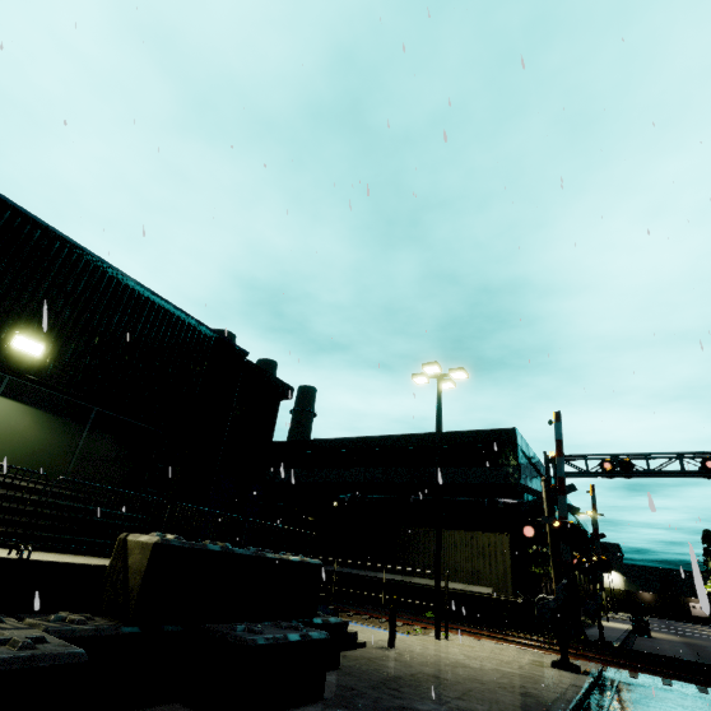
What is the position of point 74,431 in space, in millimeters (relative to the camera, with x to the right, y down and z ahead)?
(-5115, 1384, 7262)

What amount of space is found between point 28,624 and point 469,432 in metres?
26.6

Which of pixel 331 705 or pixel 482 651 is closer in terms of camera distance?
pixel 331 705

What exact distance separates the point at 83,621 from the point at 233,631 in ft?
6.14

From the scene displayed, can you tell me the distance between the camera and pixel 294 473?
114 ft

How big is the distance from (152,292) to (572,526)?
13.7m

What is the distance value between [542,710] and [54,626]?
7947mm

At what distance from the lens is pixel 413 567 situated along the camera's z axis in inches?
868

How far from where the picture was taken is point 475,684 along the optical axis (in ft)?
28.3

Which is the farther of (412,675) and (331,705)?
(412,675)

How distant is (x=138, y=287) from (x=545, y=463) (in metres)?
23.2

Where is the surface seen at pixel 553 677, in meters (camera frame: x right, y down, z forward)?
(4.92, 8.02, 10.62)

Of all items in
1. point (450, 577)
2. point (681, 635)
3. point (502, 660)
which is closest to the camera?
point (502, 660)

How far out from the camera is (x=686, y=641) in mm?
35454

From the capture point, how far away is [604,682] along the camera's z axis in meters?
12.1

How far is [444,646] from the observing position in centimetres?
1293

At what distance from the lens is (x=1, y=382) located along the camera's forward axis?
643 cm

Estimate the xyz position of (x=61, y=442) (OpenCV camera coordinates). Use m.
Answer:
(-5.20, 1.55, 7.06)

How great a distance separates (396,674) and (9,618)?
7118mm

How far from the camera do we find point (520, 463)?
26508 mm

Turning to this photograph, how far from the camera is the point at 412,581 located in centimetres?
2159

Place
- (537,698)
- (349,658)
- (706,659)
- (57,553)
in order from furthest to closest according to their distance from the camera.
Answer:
(706,659) → (349,658) → (537,698) → (57,553)

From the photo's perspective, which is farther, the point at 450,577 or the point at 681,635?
the point at 681,635
